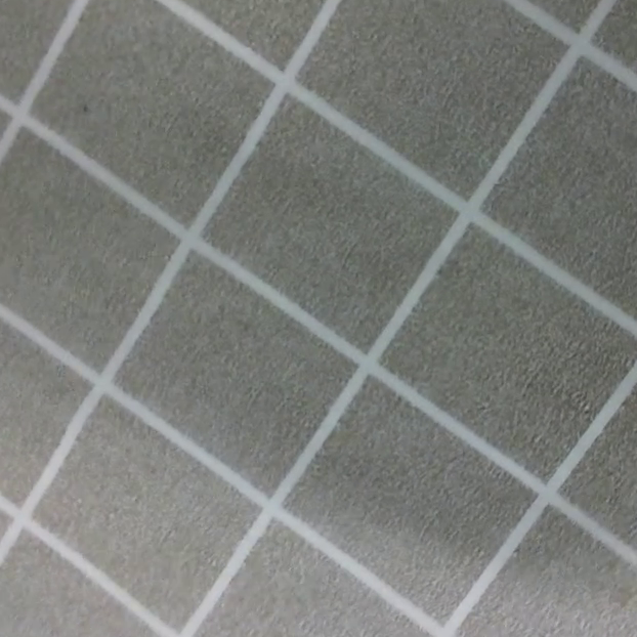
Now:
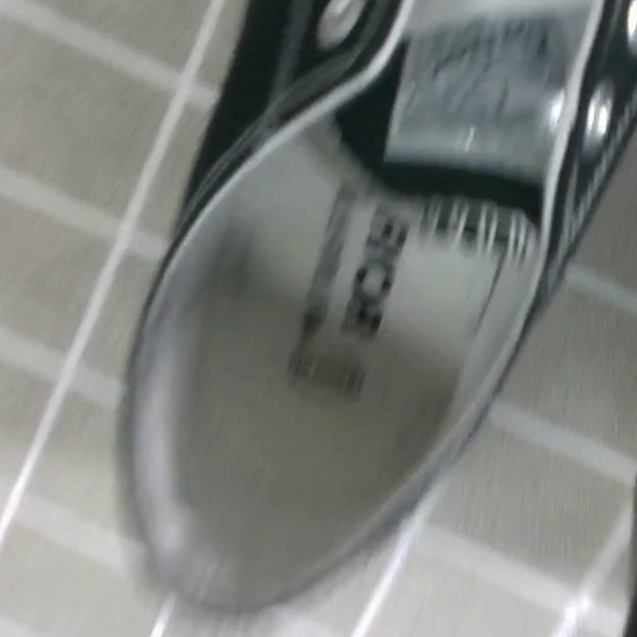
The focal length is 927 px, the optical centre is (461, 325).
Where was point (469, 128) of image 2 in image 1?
out of view
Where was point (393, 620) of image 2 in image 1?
out of view
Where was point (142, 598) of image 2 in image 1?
out of view
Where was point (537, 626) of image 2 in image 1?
out of view
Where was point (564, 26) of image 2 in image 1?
out of view
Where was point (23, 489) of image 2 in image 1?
[463, 611]
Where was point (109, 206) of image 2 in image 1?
out of view
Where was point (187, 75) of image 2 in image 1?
out of view
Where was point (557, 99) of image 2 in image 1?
out of view
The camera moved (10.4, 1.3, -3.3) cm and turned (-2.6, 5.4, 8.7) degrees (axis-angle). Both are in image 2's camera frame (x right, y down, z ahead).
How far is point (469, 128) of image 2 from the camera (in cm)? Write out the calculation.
In image 1: out of view, so can't triangulate
Estimated depth ≈ 13.2 cm
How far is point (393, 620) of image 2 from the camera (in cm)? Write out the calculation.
In image 1: out of view, so can't triangulate
Estimated depth ≈ 24.4 cm
